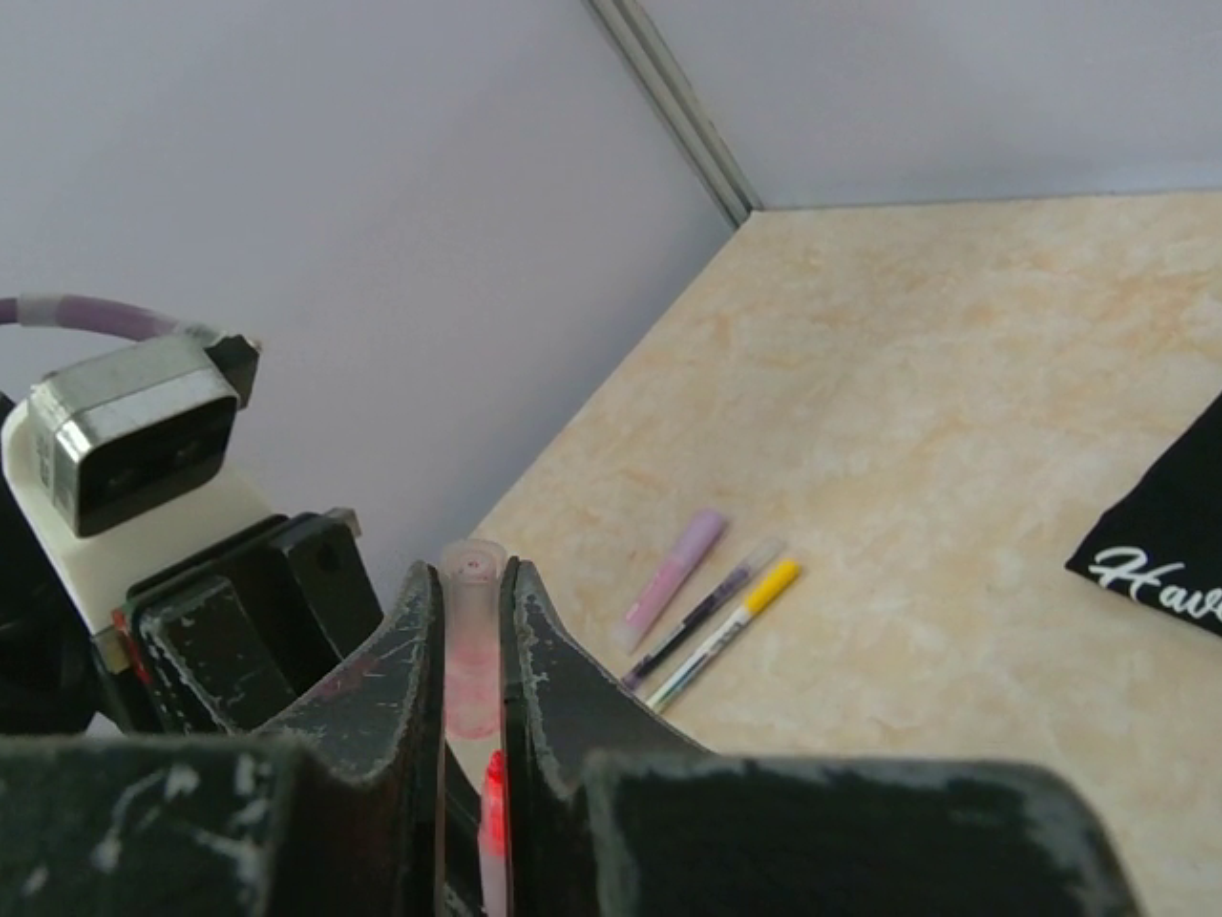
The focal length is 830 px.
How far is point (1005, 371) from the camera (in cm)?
51.8
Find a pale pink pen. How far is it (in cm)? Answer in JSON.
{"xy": [703, 530], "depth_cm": 58.1}
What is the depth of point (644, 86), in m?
0.834
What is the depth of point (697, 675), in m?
0.518
